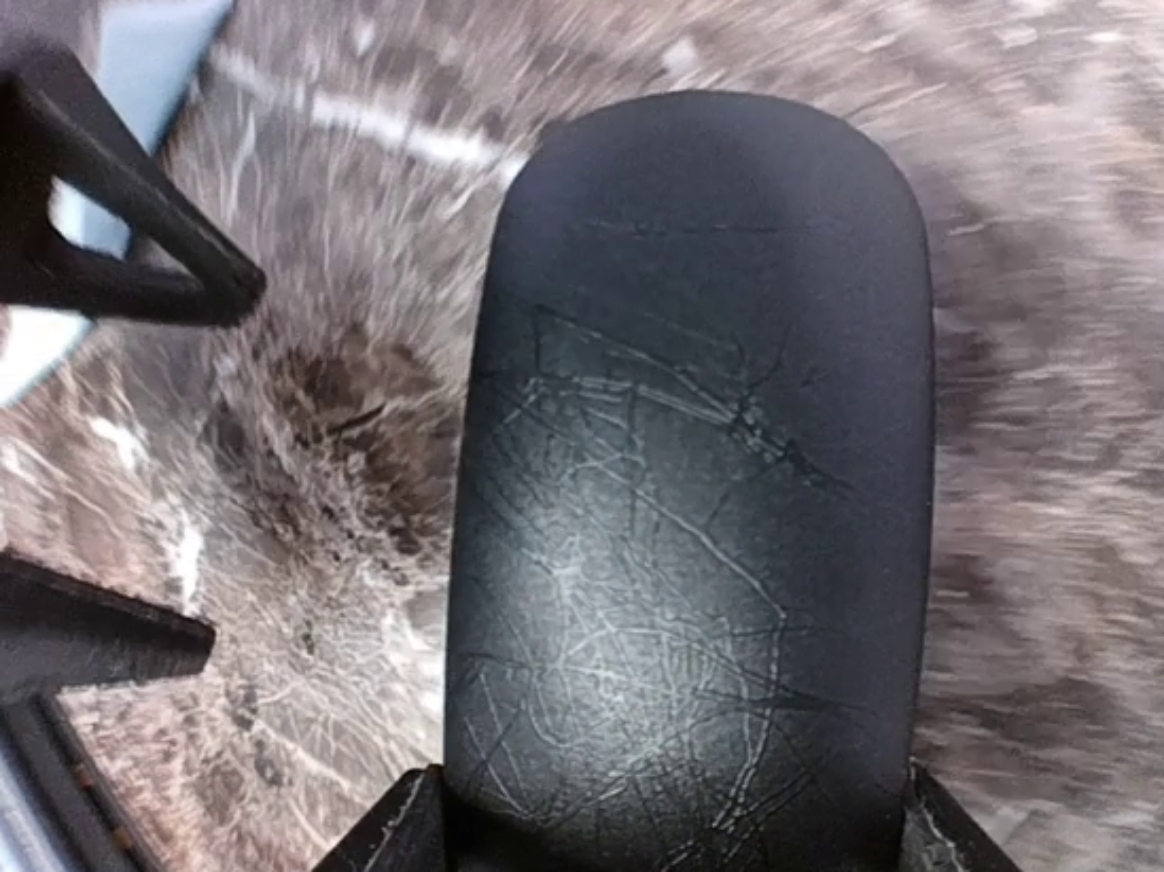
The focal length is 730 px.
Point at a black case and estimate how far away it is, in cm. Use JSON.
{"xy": [692, 503], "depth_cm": 8.3}
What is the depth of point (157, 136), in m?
0.19
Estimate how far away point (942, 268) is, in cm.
13.8
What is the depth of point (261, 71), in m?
0.18
